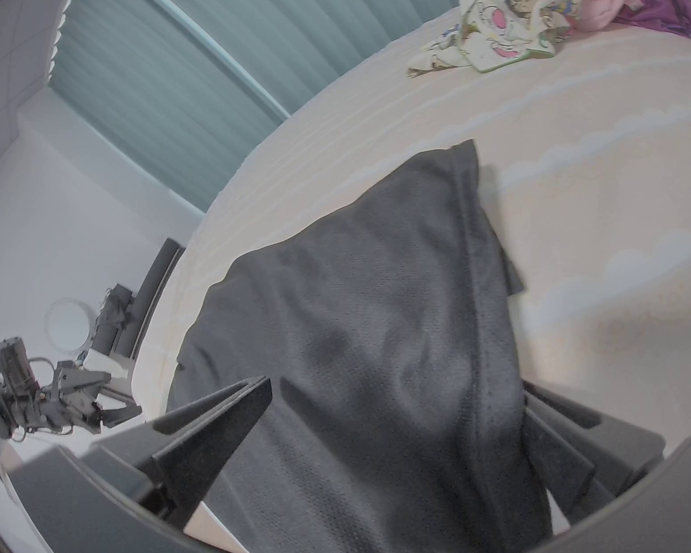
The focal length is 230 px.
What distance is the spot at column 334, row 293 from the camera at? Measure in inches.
6.1 in
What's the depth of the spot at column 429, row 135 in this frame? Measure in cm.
16.8 cm
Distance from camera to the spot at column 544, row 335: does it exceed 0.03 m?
yes
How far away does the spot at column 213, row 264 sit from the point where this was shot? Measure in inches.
16.9 in
